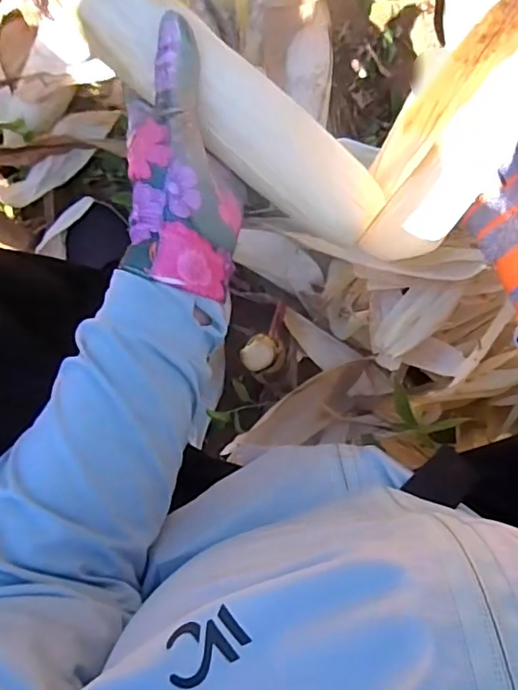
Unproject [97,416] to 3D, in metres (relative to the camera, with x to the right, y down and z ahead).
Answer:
(-0.089, 0.042, 0.319)

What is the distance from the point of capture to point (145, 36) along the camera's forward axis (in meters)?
0.329

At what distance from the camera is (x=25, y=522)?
0.301 meters

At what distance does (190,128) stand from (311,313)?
1.294 ft

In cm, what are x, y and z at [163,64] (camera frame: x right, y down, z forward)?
(-5.0, -15.3, 32.3)

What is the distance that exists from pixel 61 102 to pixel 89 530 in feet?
2.060

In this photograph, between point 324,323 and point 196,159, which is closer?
point 196,159

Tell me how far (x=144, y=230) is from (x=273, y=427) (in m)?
0.353

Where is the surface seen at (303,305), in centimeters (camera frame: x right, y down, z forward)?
(5.9, -4.9, 70.7)

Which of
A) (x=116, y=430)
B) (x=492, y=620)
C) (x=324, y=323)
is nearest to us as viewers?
(x=492, y=620)

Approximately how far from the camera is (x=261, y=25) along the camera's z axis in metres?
0.646

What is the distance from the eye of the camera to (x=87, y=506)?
12.11 inches

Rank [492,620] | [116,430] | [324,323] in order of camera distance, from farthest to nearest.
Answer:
1. [324,323]
2. [116,430]
3. [492,620]

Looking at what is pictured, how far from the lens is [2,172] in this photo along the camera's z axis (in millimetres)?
758

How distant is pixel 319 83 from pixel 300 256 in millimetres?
198

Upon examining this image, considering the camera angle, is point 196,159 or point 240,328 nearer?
point 196,159

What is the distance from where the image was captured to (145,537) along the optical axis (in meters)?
0.331

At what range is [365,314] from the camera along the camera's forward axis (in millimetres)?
634

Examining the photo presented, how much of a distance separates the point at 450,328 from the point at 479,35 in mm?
330

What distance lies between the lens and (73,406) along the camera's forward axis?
32.2cm

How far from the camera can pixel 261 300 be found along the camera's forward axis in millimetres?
709

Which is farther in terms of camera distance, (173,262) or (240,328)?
(240,328)
